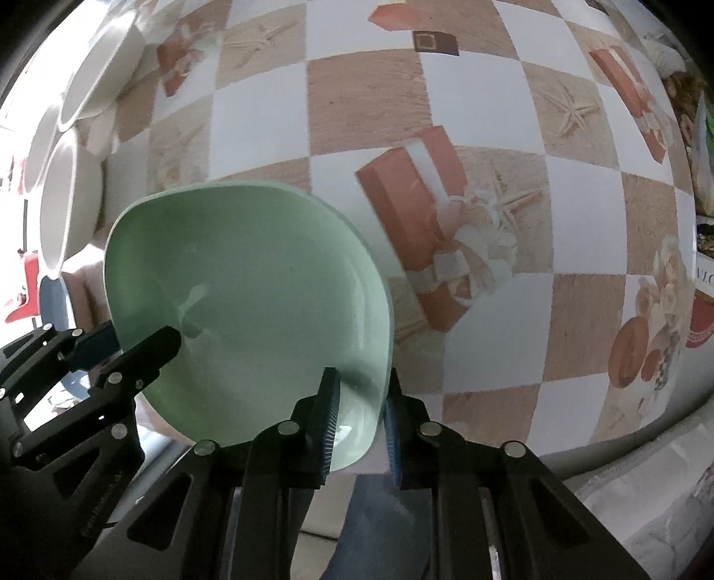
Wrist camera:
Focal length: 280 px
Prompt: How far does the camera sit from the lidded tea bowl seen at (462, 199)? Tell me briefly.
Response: I can't see the lidded tea bowl here.

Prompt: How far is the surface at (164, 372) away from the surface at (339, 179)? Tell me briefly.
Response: Just about 183 mm.

